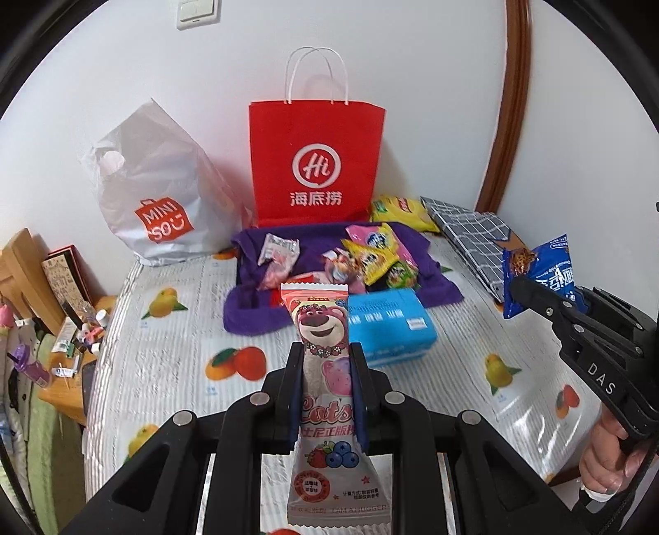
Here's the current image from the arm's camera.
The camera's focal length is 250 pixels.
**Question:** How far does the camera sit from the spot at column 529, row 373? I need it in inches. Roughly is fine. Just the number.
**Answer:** 12

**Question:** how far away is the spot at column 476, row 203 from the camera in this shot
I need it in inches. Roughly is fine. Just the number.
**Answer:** 27

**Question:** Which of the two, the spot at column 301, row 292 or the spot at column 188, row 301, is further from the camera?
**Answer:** spot at column 188, row 301

